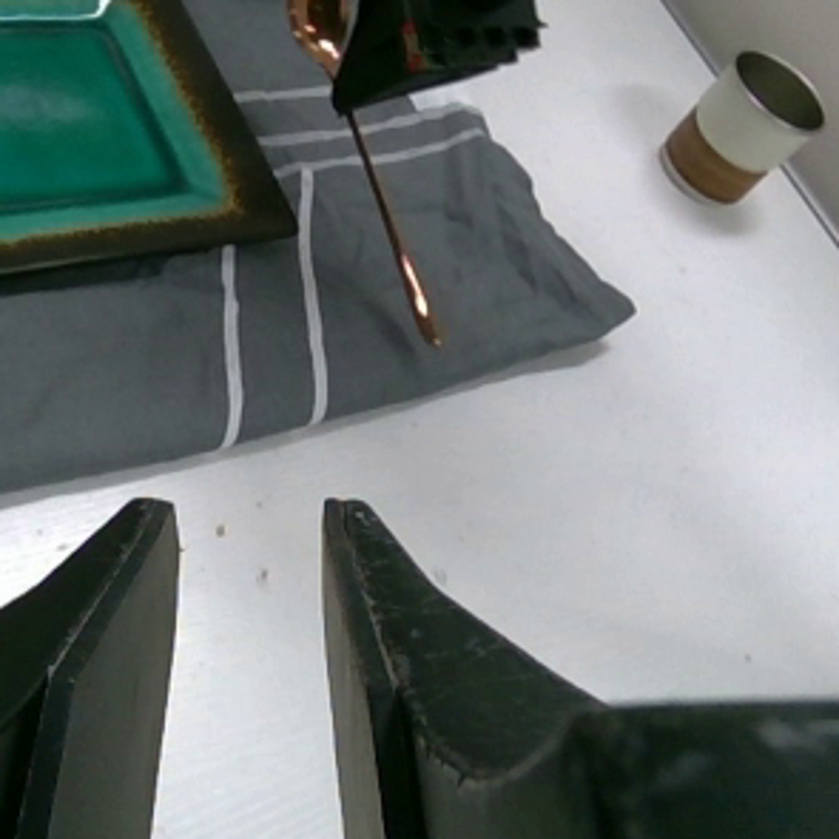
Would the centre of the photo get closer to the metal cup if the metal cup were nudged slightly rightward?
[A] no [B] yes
[A] no

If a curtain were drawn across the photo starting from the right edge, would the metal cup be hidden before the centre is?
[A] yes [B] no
[A] yes

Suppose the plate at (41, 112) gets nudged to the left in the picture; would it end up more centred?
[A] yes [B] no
[B] no

